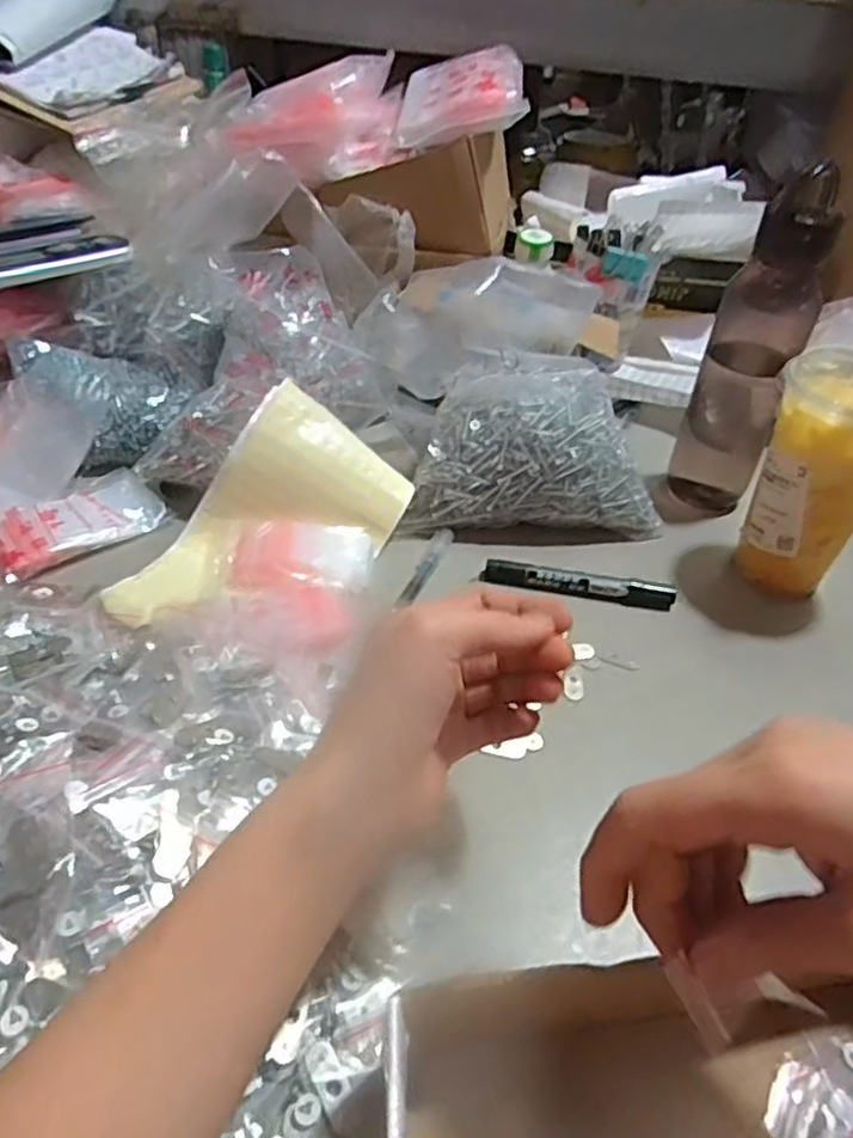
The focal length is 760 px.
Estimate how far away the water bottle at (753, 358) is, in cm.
57.2
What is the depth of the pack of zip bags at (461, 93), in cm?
69.7
